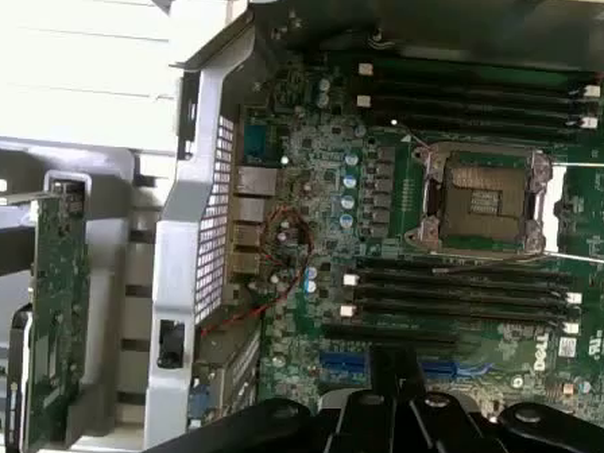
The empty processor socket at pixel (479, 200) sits 0.346m from the camera.
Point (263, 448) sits 0.095m from the camera.
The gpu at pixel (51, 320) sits 0.329m from the camera.
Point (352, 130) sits 0.351m from the camera.
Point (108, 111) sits 0.389m from the camera.
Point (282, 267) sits 0.361m from the camera.
